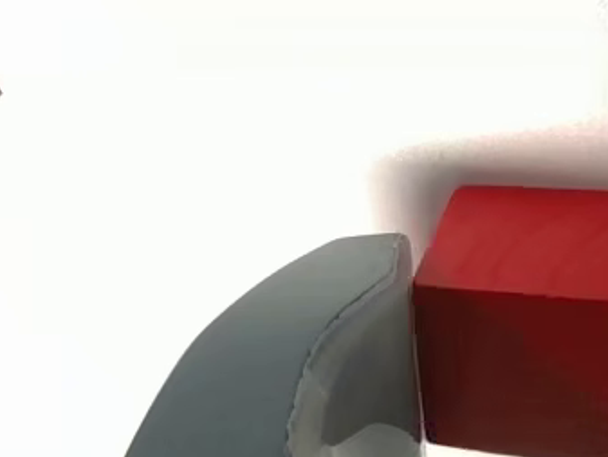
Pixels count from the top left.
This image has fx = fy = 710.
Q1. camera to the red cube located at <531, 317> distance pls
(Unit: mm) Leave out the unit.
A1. 109

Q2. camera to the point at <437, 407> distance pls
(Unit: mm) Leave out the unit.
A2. 123

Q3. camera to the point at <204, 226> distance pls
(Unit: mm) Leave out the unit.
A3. 187

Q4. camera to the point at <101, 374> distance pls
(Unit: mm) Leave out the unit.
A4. 237

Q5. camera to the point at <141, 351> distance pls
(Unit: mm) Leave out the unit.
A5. 223

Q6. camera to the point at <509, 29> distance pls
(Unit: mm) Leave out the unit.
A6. 131

